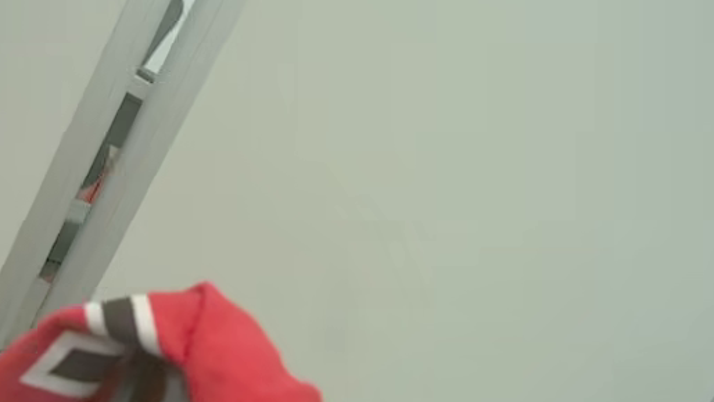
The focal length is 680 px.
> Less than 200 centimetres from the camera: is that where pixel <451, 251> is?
Yes.
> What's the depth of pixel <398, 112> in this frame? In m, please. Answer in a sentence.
From where the picture was taken, pixel <398, 112> is about 0.707 metres away.
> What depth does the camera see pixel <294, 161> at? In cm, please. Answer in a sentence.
Seen from the camera, pixel <294, 161> lies at a depth of 66.3 centimetres.
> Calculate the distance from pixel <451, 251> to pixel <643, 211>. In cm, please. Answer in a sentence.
Taking depth into account, pixel <451, 251> and pixel <643, 211> are 28.3 centimetres apart.
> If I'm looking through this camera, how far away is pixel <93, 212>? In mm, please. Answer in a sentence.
From the viewpoint of this photo, pixel <93, 212> is 574 millimetres away.
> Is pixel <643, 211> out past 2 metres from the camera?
No.
